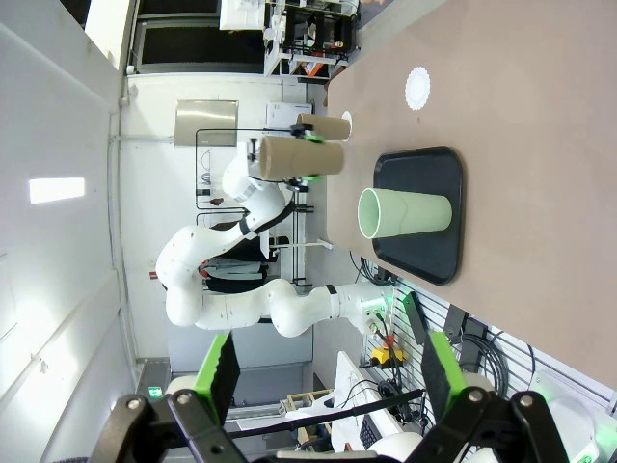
**Question:** To move the bare coaster at (418,89) away from the middle of the image, do I slide it right or left?
**Answer:** Right

**Question:** Cropping away the half of the image with the green cup, which half would be kept, left or right?
**Answer:** Left

**Question:** If you read the photo like a line of English text, does the green cup come before or after the middle?
**Answer:** After

**Question:** If you push the tray at (424,247) toward the centre of the photo, on which side of it are you, right or left?
**Answer:** Right

